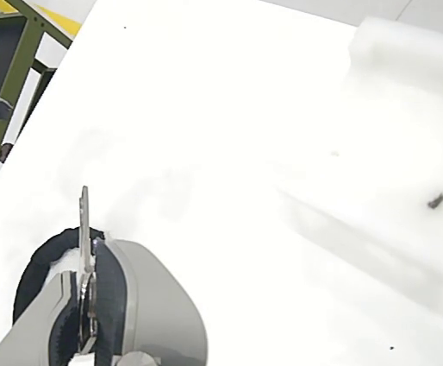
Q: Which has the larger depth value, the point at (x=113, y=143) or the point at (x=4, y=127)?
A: the point at (x=4, y=127)
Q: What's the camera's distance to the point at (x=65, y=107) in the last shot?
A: approx. 0.670 meters
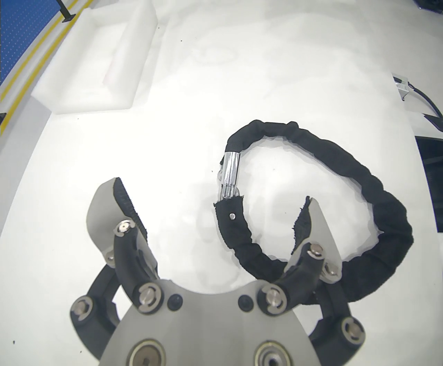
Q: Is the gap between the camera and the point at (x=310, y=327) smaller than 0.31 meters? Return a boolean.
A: true
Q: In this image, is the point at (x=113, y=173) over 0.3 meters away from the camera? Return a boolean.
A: false
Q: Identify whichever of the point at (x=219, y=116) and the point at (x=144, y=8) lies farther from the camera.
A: the point at (x=144, y=8)
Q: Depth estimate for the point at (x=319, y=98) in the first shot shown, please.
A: approx. 0.483 meters
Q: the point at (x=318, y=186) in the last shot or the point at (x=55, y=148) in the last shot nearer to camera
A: the point at (x=318, y=186) in the last shot
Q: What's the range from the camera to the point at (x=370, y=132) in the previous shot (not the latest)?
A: approx. 0.436 meters
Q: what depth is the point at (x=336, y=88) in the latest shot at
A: approx. 0.242 meters
